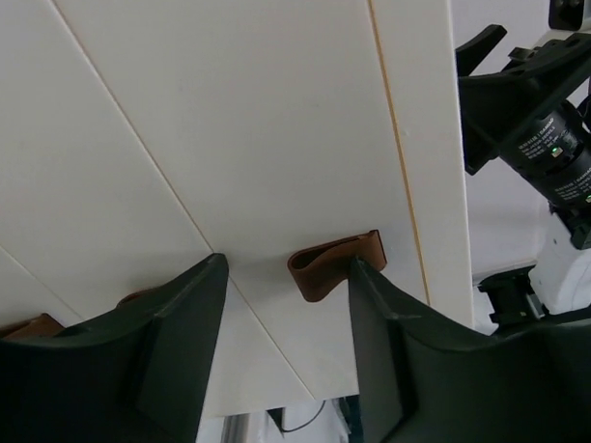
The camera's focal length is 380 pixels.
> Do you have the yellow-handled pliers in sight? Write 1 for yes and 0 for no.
0
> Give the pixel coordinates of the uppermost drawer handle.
(335, 263)
